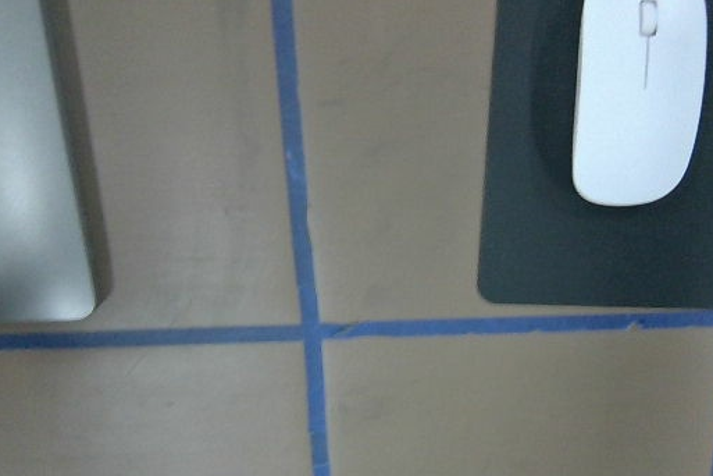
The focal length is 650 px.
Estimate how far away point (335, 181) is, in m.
0.32
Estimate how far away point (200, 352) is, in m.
0.35
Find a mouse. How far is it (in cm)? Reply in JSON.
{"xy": [638, 78], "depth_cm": 29.2}
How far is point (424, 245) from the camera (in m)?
0.34
